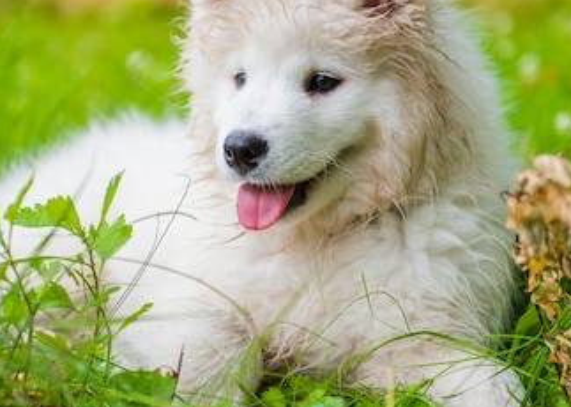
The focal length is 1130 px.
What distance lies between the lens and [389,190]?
2640mm

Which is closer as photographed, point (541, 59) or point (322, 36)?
point (322, 36)

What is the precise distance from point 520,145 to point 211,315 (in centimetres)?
141

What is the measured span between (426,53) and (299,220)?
19.2 inches

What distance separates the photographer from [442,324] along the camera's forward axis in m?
2.60

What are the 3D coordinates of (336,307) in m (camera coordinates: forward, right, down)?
(2.63, 0.12, 0.24)

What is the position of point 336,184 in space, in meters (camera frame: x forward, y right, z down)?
(2.67, 0.12, -0.04)

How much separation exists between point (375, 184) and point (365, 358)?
40 cm

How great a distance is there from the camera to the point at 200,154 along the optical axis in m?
2.85

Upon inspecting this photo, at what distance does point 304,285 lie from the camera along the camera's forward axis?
8.36 feet

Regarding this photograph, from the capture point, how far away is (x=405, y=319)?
2.57 m

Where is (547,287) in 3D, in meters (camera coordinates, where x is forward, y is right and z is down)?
(2.35, 0.53, 0.17)

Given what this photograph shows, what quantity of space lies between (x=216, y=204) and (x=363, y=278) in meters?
0.46

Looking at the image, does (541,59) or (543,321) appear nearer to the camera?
(543,321)

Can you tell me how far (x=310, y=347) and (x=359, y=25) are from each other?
744 mm

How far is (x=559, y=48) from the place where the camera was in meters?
6.42

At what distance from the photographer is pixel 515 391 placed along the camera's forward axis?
2.40 metres

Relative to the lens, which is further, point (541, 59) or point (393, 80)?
point (541, 59)

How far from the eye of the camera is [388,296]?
8.53ft

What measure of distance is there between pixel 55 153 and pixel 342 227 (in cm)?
127

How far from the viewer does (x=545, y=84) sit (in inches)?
211
